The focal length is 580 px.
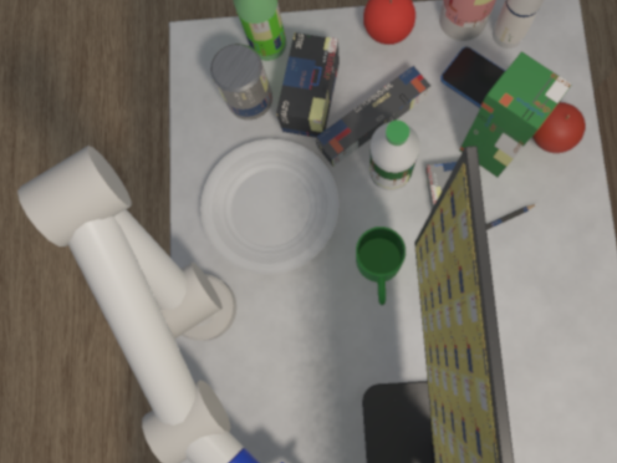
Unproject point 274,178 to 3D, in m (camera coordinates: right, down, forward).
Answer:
(-0.052, -0.081, 0.892)

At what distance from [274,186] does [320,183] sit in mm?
72

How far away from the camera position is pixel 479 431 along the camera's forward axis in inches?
15.54

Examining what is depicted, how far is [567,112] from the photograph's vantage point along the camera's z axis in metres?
0.81

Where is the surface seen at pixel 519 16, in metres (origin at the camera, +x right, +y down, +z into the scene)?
(0.302, -0.307, 0.819)

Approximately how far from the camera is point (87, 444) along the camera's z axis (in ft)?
5.59

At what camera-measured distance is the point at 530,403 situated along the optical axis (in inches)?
31.45

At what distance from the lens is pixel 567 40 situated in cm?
89.9

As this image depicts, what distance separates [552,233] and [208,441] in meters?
0.56

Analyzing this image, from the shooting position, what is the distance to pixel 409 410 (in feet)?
2.63

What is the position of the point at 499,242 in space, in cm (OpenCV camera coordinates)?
(28.3, 1.6, 84.7)

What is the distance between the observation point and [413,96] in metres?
0.86

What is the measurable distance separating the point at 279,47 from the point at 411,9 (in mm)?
210

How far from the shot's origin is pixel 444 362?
0.54m

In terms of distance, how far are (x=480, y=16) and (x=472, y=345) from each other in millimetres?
617

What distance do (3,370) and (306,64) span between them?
1.46m

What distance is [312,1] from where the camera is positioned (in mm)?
1924
